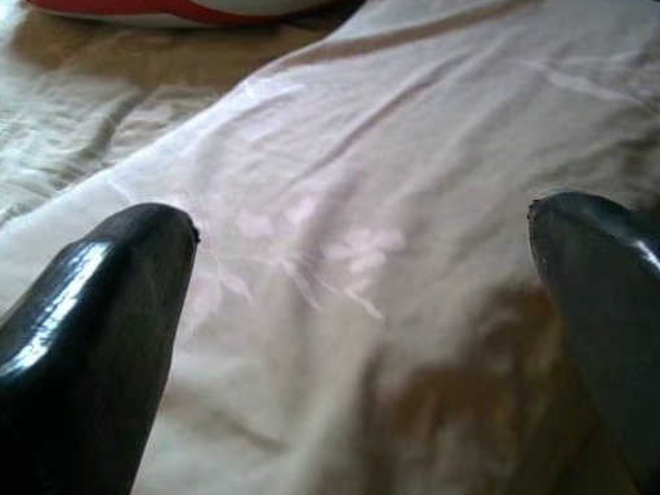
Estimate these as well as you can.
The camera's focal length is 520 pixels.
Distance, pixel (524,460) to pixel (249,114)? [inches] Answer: Approximately 12.5 inches.
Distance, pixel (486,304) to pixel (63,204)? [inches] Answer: Approximately 11.6 inches.
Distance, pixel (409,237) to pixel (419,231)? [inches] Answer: Approximately 0.3 inches.
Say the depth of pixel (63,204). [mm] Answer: It's roughly 370 millimetres from the lens.
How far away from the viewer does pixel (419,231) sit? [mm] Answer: About 285 millimetres.
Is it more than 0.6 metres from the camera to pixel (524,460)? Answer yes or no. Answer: no
